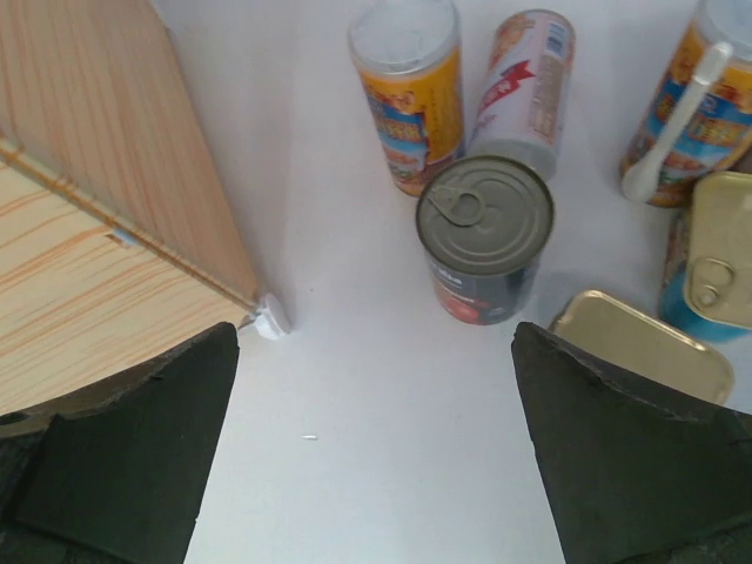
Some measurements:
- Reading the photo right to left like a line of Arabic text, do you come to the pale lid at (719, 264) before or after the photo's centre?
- Before.
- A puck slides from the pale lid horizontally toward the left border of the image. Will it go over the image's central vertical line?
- Yes.
